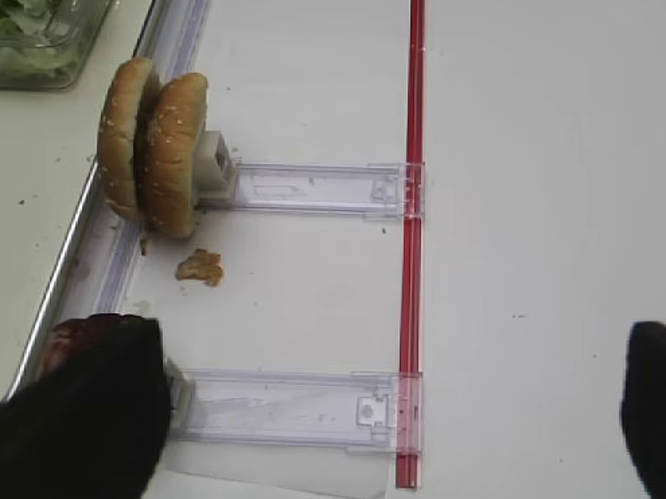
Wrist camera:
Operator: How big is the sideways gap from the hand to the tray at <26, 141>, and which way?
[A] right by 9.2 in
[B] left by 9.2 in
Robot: B
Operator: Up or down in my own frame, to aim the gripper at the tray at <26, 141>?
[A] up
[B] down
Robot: B
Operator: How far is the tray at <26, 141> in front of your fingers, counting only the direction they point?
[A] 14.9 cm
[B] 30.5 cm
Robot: B
